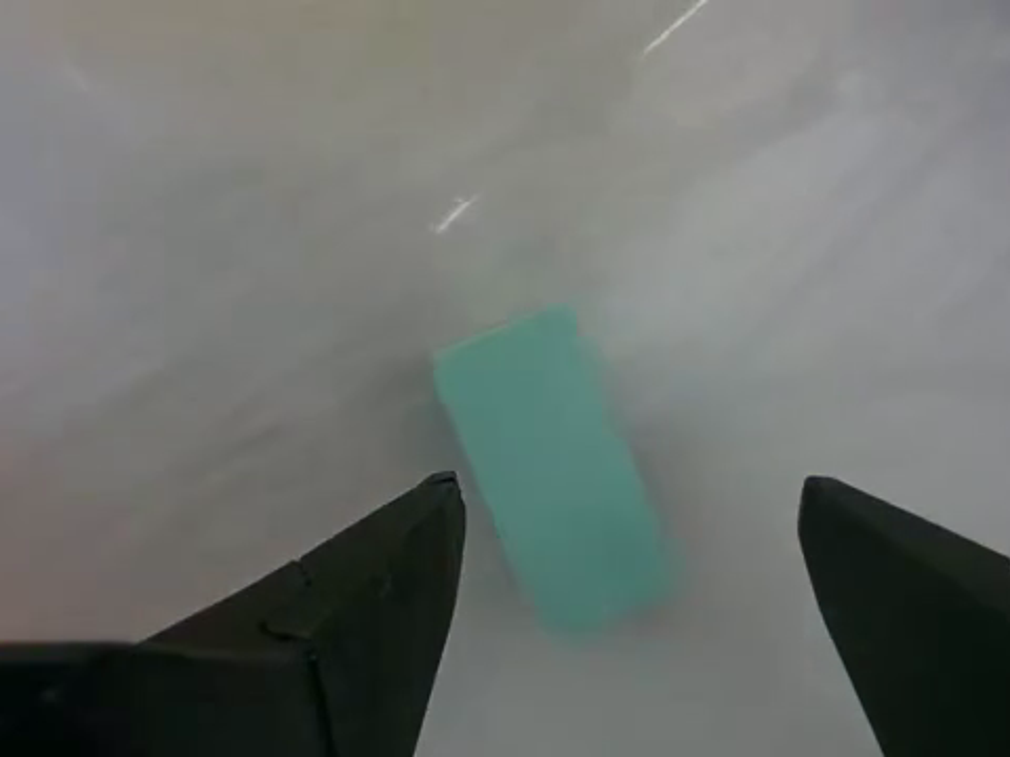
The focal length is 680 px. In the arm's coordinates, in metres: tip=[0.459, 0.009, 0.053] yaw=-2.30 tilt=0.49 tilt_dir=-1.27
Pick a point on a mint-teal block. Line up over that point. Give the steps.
Mint-teal block: pixel (518, 387)
Spot straight below the gripper: (600, 492)
Error right in the picture ≈ -0.016 m
Error up in the picture ≈ 0.019 m
Picture right, in the arm's axes = (cos(yaw), sin(yaw)) = (cos(-2.30), sin(-2.30)) = (-0.666, -0.746)
Picture up, in the arm's axes = (-sin(yaw), cos(yaw)) = (0.746, -0.666)
Move = error right × picture right + error up × picture up = -0.016 × (-0.666, -0.746) + 0.019 × (0.746, -0.666) = (0.025, -0.001) m
New position = tip + move = (0.459, 0.009) + (0.025, -0.001) = (0.484, 0.008) m
Distance to move = √(0.025² + (-0.001)²) = 0.025 m
Lined up before the move (within 0.02 m)? 0.025 ≥ 0.02, so no
